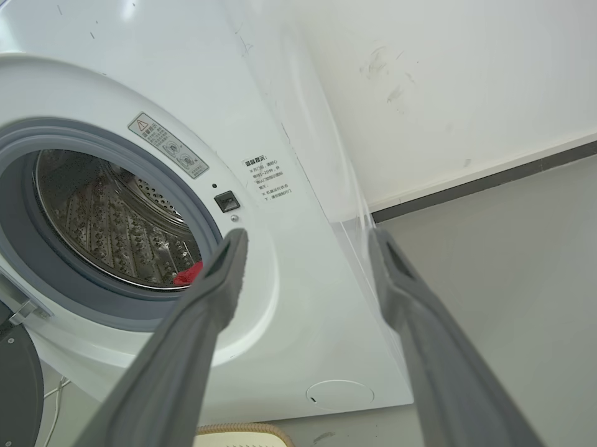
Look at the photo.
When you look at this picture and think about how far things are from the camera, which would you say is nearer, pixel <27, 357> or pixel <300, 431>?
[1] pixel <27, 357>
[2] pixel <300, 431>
1
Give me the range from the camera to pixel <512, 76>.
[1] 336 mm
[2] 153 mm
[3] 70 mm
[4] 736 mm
4
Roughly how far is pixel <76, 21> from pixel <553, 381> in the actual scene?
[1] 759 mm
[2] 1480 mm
1
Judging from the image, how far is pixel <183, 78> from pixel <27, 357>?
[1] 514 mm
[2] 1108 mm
1
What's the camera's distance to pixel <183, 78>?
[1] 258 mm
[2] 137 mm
1
